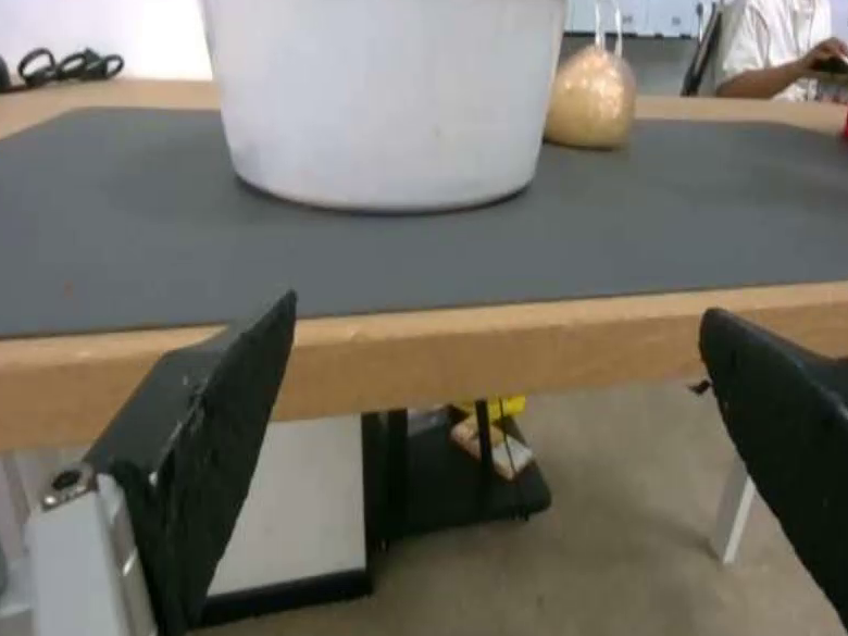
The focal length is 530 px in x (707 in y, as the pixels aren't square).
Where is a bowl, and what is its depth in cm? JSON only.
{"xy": [374, 74], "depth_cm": 24.4}
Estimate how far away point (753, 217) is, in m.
0.324
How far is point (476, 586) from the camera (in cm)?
112.3
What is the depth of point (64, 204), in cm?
27.2
